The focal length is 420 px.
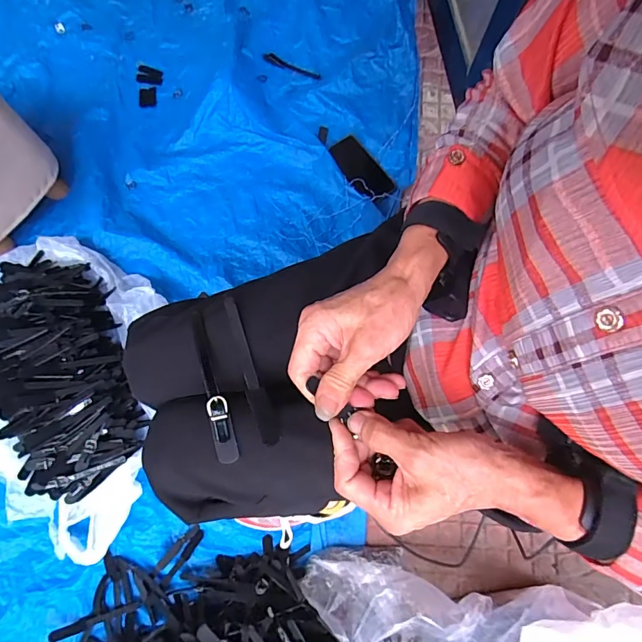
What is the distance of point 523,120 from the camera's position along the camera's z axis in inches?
12.54

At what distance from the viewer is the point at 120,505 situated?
72.1cm

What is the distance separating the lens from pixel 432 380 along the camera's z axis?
0.361 metres

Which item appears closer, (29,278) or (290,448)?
(290,448)

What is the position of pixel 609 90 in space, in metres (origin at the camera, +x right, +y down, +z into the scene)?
(0.127, -0.102, 0.187)

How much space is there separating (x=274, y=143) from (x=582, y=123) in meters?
0.788

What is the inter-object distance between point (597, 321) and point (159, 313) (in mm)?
372

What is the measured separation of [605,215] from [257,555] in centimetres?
75.7

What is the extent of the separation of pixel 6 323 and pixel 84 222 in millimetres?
260

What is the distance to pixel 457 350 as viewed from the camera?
1.141 feet

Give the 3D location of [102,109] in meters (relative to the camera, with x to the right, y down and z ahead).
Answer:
(-0.484, -0.470, 0.939)

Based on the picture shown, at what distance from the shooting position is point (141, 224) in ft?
2.853

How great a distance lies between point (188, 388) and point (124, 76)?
884 mm

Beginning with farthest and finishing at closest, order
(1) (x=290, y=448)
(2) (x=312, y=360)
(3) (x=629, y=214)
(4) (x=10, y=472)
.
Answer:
(4) (x=10, y=472) → (1) (x=290, y=448) → (2) (x=312, y=360) → (3) (x=629, y=214)

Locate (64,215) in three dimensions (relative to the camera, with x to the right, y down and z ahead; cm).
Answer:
(-52.4, -21.5, 86.4)

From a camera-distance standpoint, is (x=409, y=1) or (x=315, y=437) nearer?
(x=315, y=437)

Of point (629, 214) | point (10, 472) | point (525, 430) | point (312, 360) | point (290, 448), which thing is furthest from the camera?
point (10, 472)

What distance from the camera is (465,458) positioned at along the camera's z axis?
0.254m

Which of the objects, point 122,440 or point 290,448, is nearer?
point 290,448

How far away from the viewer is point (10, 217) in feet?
2.495

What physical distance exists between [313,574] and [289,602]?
0.056 meters

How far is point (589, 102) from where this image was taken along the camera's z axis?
7.65 inches

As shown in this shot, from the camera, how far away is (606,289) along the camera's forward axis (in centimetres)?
20.8
